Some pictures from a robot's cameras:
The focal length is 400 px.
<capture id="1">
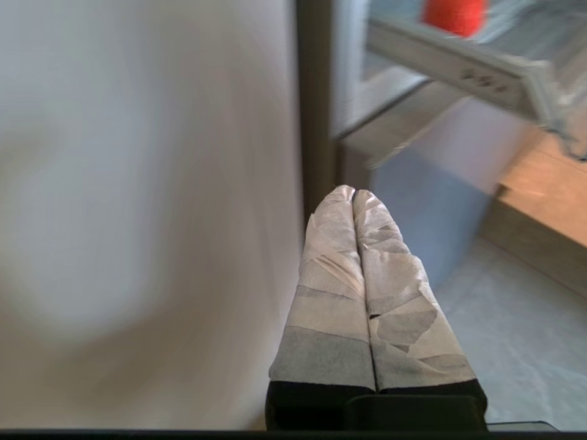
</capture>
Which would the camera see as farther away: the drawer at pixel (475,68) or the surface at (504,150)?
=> the surface at (504,150)
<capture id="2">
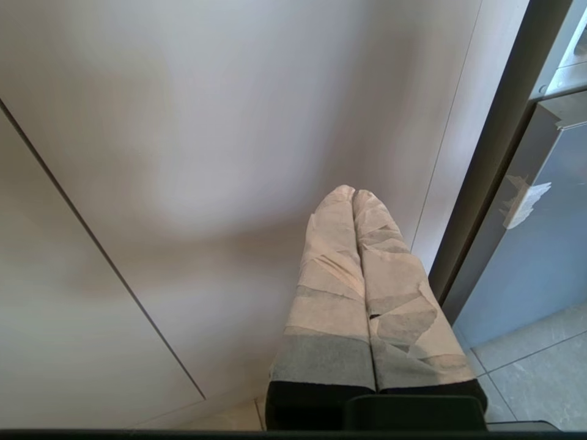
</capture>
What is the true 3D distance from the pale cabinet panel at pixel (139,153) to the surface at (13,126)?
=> 101mm
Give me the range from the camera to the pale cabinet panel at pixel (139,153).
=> 407mm
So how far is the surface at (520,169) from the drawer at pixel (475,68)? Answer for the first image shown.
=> 1396mm
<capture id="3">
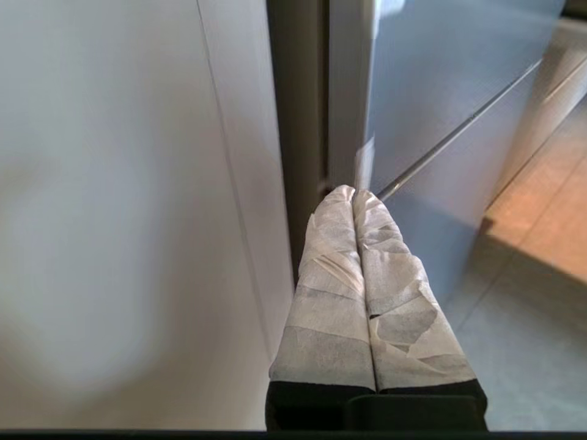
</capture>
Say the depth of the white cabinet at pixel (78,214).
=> 304mm
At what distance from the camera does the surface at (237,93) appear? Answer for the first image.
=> 367mm
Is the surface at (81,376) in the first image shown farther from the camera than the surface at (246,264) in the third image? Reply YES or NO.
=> NO
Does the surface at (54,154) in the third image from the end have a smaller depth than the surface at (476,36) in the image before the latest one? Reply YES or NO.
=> YES
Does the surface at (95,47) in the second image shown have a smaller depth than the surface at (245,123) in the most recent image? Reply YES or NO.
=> YES
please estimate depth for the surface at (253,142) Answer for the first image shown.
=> 417mm
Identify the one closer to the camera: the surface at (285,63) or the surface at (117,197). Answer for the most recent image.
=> the surface at (117,197)
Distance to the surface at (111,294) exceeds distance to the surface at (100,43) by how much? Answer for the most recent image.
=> 101mm
